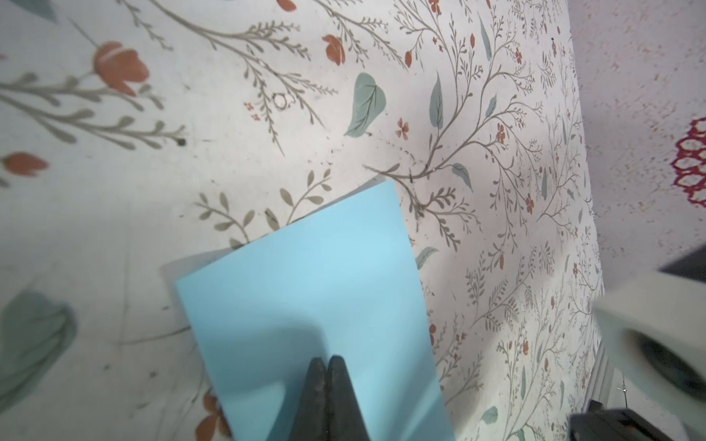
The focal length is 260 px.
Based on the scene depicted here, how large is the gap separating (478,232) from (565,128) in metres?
0.27

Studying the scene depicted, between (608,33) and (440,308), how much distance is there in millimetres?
504

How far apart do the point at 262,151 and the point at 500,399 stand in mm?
226

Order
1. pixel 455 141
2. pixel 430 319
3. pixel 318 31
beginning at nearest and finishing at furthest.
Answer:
pixel 318 31 → pixel 430 319 → pixel 455 141

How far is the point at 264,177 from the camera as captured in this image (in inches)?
3.46

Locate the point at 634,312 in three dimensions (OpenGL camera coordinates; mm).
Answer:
(79, -24, -84)

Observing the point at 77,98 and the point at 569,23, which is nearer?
the point at 77,98

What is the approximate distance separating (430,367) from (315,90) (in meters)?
0.14

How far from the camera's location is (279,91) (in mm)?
93

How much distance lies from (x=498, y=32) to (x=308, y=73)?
20.9cm

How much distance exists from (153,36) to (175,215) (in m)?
0.05

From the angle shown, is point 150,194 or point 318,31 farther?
point 318,31

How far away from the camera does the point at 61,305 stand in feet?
0.18

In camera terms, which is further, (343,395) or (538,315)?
(538,315)

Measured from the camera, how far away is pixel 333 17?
4.42 inches

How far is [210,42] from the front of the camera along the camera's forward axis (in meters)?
0.08

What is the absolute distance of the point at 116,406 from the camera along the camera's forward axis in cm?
5.9

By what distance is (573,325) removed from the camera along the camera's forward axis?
33.7 centimetres

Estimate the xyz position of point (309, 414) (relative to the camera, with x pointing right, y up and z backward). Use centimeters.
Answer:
(-1.1, -4.7, -6.7)

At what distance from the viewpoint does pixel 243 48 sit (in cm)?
8.5

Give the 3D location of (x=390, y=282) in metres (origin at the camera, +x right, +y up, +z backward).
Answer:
(0.017, -0.027, -0.127)

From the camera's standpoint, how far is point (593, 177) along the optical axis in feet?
1.56

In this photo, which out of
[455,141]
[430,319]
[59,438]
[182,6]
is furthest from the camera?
[455,141]
